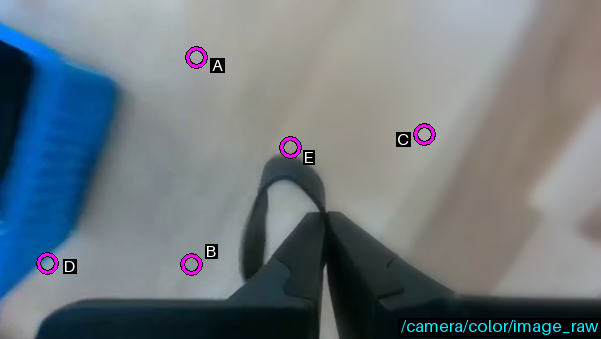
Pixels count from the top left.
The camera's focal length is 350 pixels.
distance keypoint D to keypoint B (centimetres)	8
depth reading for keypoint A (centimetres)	15
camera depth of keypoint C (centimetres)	15
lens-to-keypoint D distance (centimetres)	19
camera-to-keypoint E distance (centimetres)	16
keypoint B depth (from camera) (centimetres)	17
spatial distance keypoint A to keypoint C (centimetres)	10
